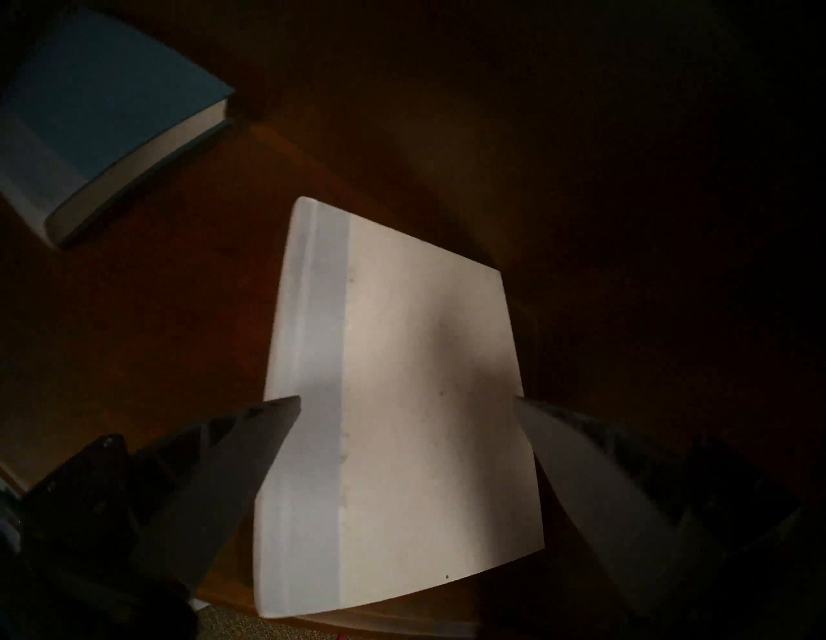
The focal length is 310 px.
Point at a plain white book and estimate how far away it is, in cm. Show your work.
Pixel: (401, 357)
Opposite edges: (361, 217), (403, 595)
Span in the image = sqrt((403 - 361)^2 + (595 - 217)^2) = 380 px
Physical span: about 24.0 cm
Distance = focal length * physical span / span in the image = 310 * 24.0 / 380 = 19.6 cm
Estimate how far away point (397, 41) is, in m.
0.18
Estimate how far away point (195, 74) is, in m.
0.18
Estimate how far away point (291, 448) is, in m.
0.15
